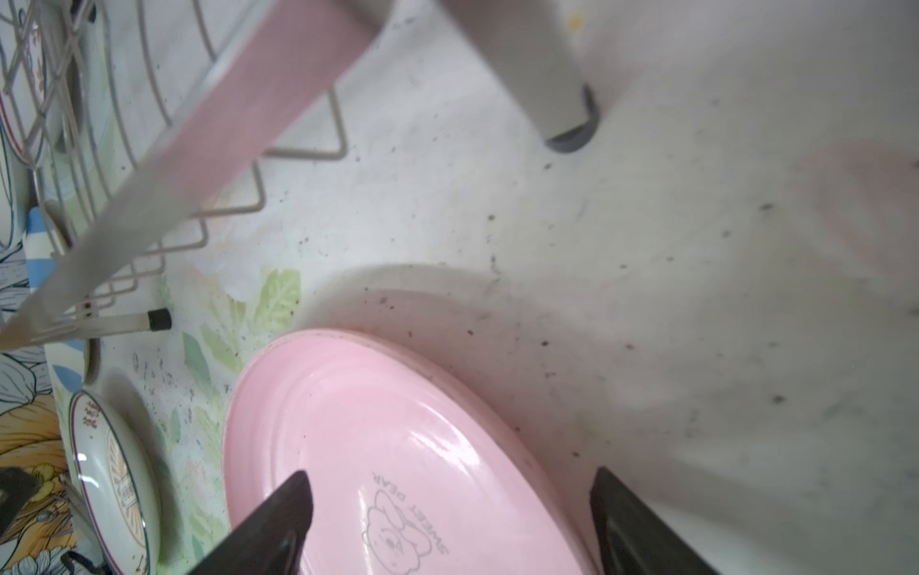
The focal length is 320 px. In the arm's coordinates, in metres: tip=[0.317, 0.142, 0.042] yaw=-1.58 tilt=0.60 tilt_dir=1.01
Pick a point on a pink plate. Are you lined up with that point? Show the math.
Pink plate: pixel (432, 492)
Going straight down, the gripper lands at: (488, 440)
Offset right in the image ≈ -0.026 m
Offset up in the image ≈ -0.031 m
Image right, in the arm's axes = (cos(yaw), sin(yaw)) = (cos(-1.58), sin(-1.58)) = (-0.009, -1.000)
Image up, in the arm's axes = (-sin(yaw), cos(yaw)) = (1.000, -0.009)
Move = offset right * image right + offset up * image up = -0.026 * (-0.009, -1.000) + (-0.031) * (1.000, -0.009) = (-0.031, 0.026) m
New position = tip + move = (0.317, 0.142) + (-0.031, 0.026) = (0.286, 0.168) m
Length of the move = sqrt((-0.031)^2 + 0.026^2) = 0.040 m
Lined up (within 0.02 m)? 0.040 >= 0.02, so no
